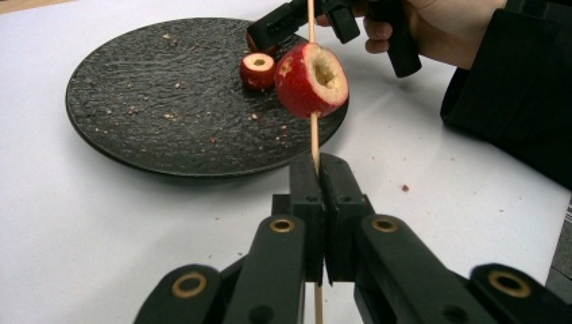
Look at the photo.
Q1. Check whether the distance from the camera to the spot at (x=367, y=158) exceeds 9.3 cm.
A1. Yes.

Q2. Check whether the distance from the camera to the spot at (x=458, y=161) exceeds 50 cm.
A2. No.

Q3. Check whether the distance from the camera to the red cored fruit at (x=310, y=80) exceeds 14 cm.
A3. No.

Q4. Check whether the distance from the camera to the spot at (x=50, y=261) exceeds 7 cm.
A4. Yes.

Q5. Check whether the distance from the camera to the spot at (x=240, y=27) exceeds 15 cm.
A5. Yes.

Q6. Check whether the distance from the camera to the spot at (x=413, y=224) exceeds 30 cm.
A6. No.

